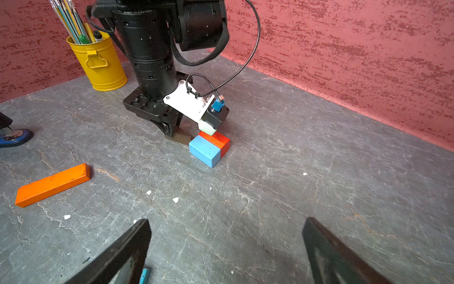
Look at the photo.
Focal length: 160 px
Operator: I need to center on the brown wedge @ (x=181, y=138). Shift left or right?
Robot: Left
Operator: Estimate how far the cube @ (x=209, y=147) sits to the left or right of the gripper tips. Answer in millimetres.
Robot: Left by 30 mm
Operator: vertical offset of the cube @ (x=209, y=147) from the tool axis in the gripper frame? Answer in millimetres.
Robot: Down by 60 mm
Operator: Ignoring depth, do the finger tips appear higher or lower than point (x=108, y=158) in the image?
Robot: Lower
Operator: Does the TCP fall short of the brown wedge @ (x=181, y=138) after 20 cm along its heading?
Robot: Yes
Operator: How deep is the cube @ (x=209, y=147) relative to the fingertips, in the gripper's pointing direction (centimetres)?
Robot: About 20.0 cm
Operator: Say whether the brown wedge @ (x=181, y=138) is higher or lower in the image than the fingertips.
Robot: Higher
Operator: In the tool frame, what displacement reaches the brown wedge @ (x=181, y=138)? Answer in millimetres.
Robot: Left by 96 mm / down by 67 mm / forward by 251 mm
